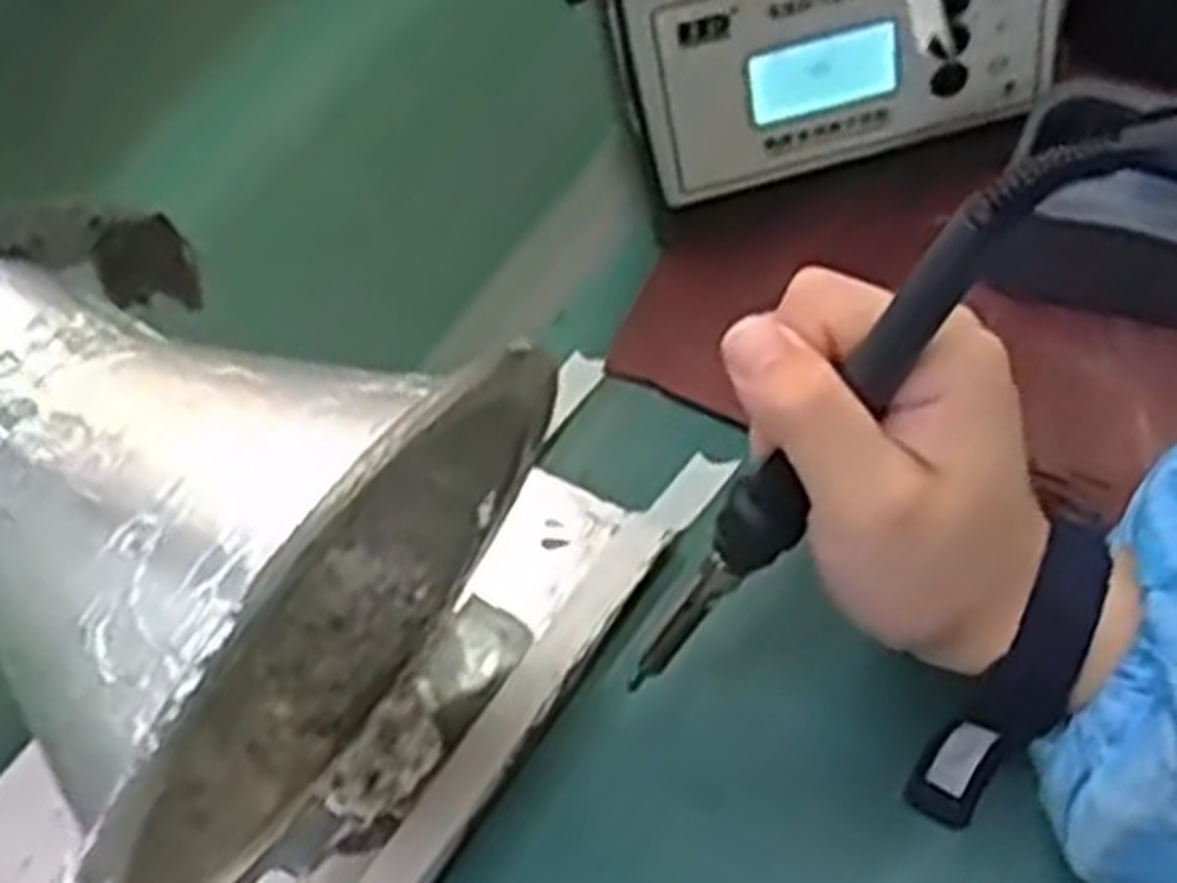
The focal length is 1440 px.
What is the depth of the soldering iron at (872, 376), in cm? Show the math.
Edge pixels: (1102, 142), (628, 689)
Actual size across the view ≈ 18.4 cm
Size in the image = √((1102 − 628)² + (689 − 142)²) = 724 px
Distance from the camera = focal length × actual size / size in the image = 1440 × 18.4 / 724 = 36.6 cm
